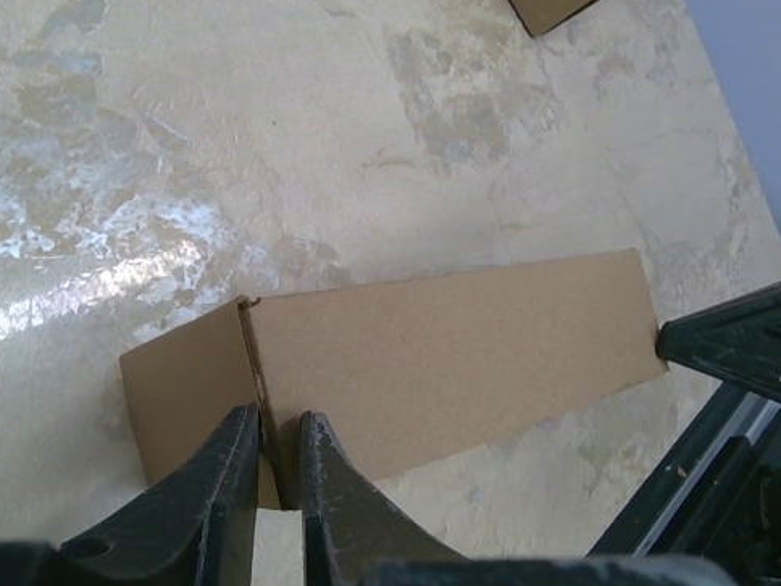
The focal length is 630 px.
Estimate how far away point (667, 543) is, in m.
0.38
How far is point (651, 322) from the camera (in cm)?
24.3
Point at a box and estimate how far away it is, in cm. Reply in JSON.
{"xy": [423, 368], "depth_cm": 17.2}
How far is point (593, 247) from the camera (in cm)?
39.5
